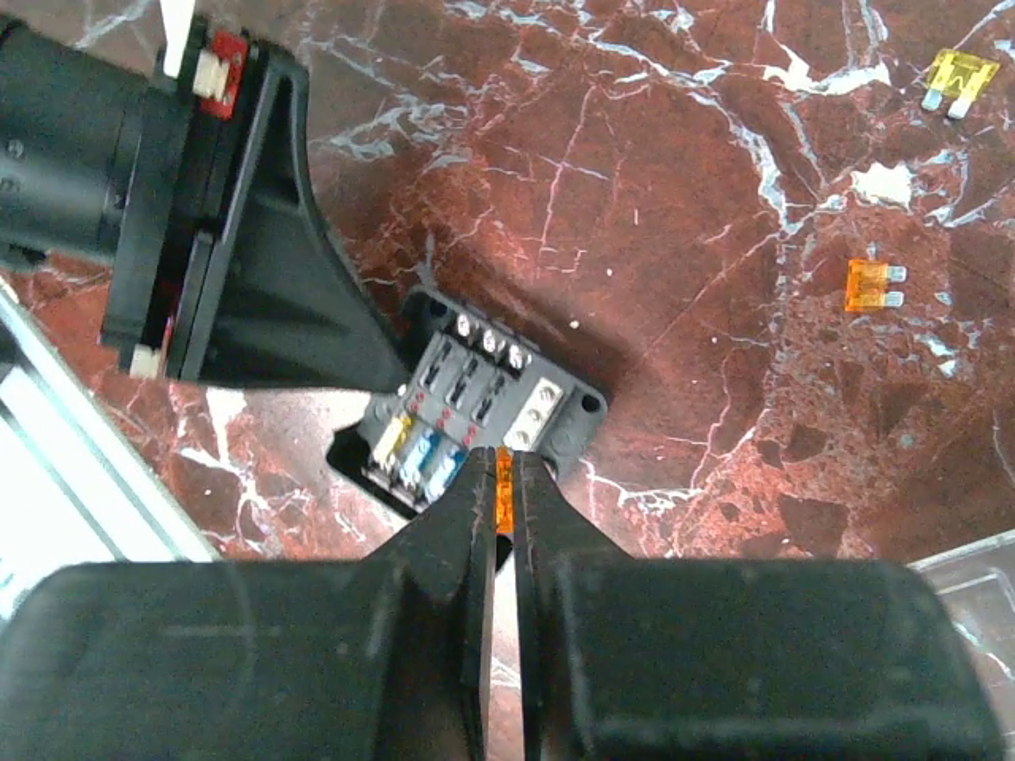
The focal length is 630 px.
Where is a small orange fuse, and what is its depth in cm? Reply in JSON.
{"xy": [868, 294], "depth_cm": 22.4}
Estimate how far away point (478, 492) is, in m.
0.111
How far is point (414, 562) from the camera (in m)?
0.080
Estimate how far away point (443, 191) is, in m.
0.260
